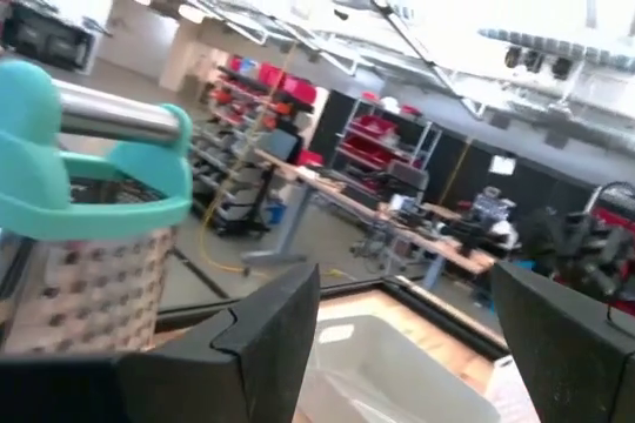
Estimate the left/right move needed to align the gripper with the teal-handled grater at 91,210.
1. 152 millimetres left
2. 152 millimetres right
1
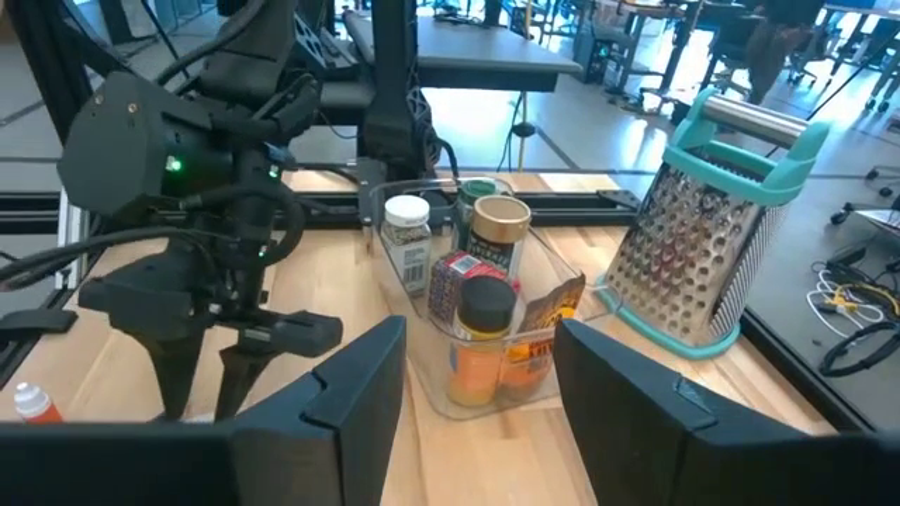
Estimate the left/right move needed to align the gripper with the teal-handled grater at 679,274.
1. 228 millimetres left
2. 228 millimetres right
2
